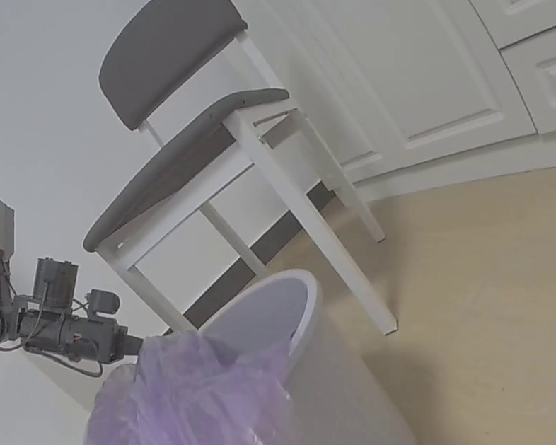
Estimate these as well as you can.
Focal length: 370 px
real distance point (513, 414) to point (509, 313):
163 millimeters
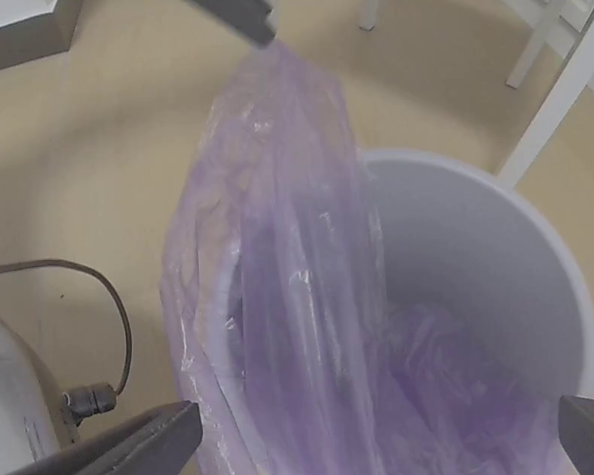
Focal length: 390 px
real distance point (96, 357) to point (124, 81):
472 millimeters
